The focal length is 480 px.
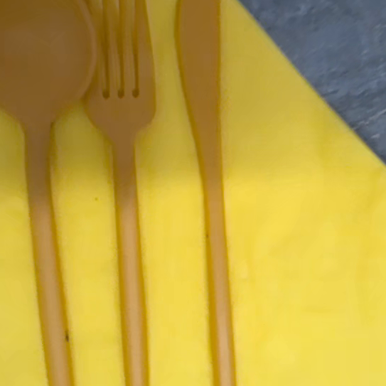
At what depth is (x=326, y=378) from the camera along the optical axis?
0.613 feet

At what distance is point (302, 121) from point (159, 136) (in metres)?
0.05

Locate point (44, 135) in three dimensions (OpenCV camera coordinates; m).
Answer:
(-0.047, -0.018, 0.156)

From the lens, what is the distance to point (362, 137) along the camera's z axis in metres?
0.18

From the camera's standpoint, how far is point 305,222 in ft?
0.58

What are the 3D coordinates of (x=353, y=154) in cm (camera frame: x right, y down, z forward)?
(5.9, -1.3, 17.2)

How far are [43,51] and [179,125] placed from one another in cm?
4.8

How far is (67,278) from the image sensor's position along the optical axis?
0.556 feet

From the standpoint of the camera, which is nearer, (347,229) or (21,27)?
(21,27)

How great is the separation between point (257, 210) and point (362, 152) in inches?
1.71

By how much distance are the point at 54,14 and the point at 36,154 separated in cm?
4.1

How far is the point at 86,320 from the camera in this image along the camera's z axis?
173 millimetres

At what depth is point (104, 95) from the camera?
15.9 cm

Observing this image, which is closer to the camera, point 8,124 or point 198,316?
point 8,124

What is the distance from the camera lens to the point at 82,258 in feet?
0.55

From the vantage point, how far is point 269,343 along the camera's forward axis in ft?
0.60

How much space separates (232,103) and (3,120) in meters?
0.08

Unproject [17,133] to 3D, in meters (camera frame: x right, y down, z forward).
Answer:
(-0.057, -0.018, 0.159)

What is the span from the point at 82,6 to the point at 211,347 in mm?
120

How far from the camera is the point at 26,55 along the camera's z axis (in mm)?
147

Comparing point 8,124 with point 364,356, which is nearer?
point 8,124
